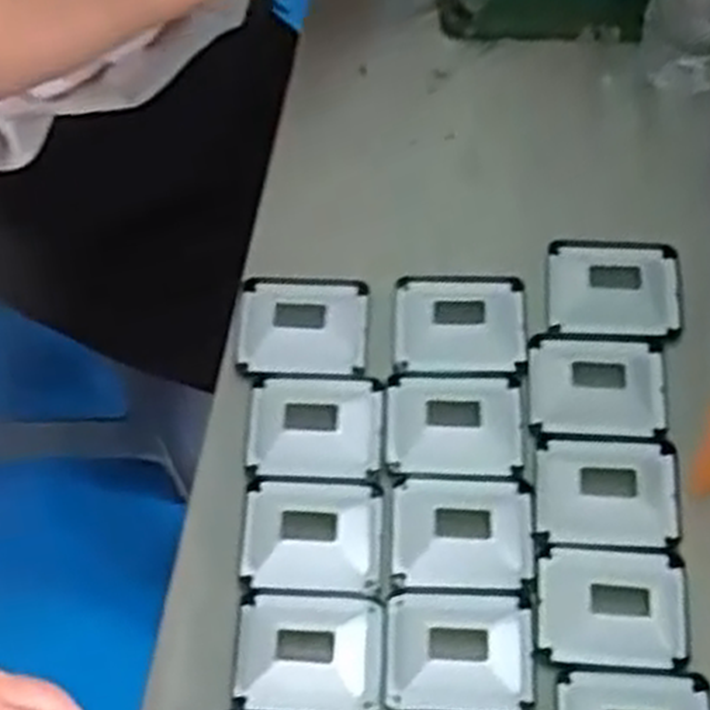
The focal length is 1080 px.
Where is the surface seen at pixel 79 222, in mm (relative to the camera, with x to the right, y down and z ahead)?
(-213, -98, 856)

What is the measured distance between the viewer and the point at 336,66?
2.737 feet

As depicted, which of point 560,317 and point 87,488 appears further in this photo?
point 87,488

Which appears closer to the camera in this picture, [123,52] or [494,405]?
[494,405]

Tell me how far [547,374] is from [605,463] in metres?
0.07

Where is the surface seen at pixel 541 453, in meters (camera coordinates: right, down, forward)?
(0.108, 0.059, 0.631)

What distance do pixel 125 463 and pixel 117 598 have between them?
0.20 metres

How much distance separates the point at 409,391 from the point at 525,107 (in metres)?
0.25

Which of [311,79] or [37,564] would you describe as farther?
[37,564]

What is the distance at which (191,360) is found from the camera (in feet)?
3.38

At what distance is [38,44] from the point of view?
68.2 centimetres

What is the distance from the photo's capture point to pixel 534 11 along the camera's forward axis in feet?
2.68

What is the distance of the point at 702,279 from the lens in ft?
2.32

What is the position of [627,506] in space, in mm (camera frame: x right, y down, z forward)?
(151, 86, 602)

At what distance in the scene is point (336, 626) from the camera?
0.56 m

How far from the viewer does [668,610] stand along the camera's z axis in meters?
0.57

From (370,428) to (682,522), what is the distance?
184 mm

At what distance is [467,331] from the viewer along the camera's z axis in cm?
66.6

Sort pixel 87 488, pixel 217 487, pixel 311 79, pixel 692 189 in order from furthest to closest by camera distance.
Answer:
pixel 87 488, pixel 311 79, pixel 692 189, pixel 217 487

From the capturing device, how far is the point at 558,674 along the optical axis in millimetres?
561

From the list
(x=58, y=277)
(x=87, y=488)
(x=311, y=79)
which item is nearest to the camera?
(x=311, y=79)

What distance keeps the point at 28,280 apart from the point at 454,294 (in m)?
0.41

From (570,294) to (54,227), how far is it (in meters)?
0.41
